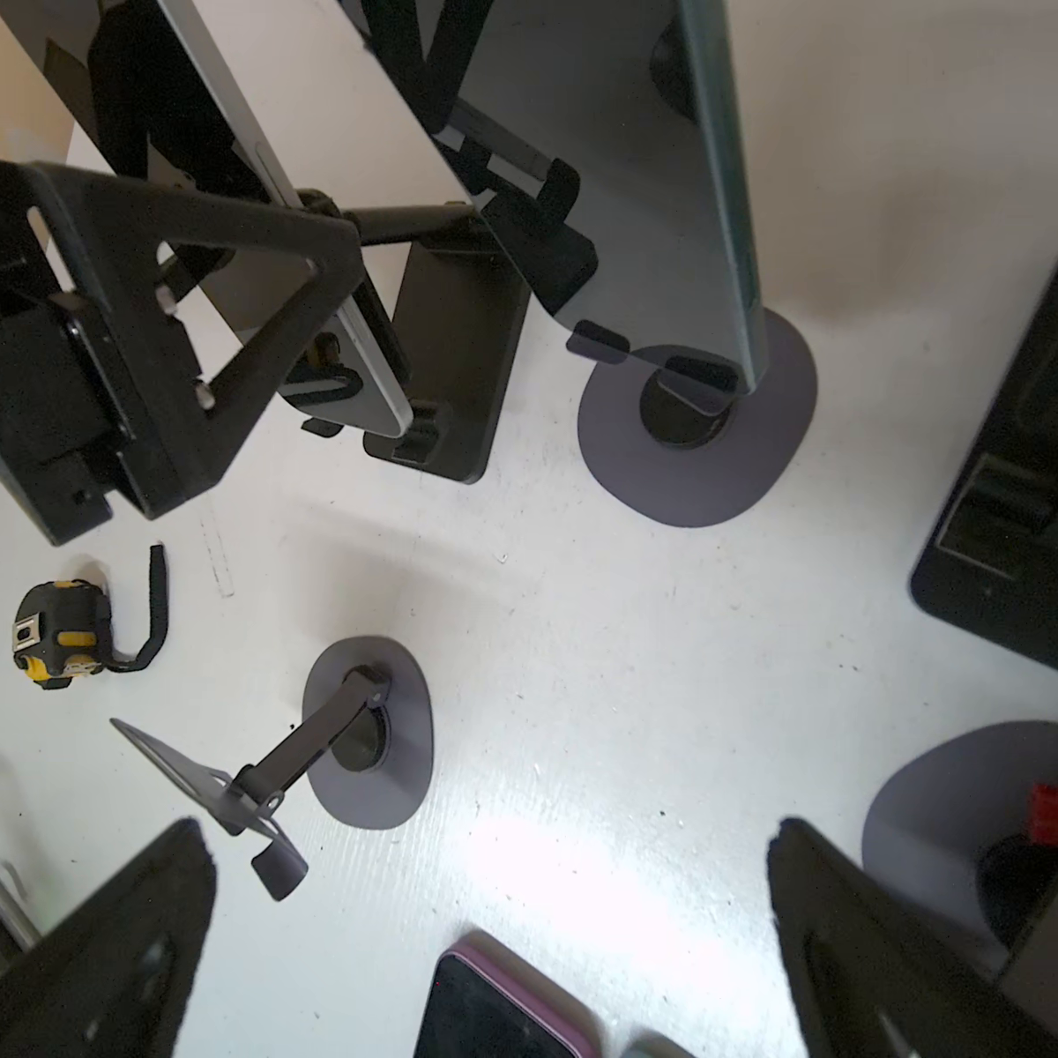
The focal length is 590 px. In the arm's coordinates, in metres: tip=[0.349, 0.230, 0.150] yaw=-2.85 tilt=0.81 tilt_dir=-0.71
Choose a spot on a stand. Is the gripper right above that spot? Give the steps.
Stand: pixel (448, 346)
Where the gripper would land: (674, 728)
Offset right in the image ≈ -0.092 m
Offset up in the image ≈ 0.155 m
Image right, in the arm's axes = (cos(yaw), sin(yaw)) = (cos(-2.85), sin(-2.85)) = (-0.958, -0.287)
Image up, in the arm's axes = (-sin(yaw), cos(yaw)) = (0.287, -0.958)
Move = offset right × image right + offset up × image up = -0.092 × (-0.958, -0.287) + 0.155 × (0.287, -0.958) = (0.133, -0.122) m
Goal = tip + move = (0.349, 0.230) + (0.133, -0.122) = (0.482, 0.108) m
Length of the move = √(0.133² + (-0.122)²) = 0.180 m
Lined up (within 0.02 m)? 0.180 ≥ 0.02, so no
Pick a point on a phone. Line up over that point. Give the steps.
Phone: pixel (378, 383)
Where the gripper would land: (674, 728)
Offset right in the image ≈ -0.074 m
Offset up in the image ≈ 0.110 m
Image right, in the arm's axes = (cos(yaw), sin(yaw)) = (cos(-2.85), sin(-2.85)) = (-0.958, -0.287)
Image up, in the arm's axes = (-sin(yaw), cos(yaw)) = (0.287, -0.958)
Move = offset right × image right + offset up × image up = -0.074 × (-0.958, -0.287) + 0.110 × (0.287, -0.958) = (0.102, -0.084) m
Goal = tip + move = (0.349, 0.230) + (0.102, -0.084) = (0.451, 0.146) m
Length of the move = √(0.102² + (-0.084)²) = 0.132 m
Lined up already (within 0.02 m)? 0.132 ≥ 0.02, so no
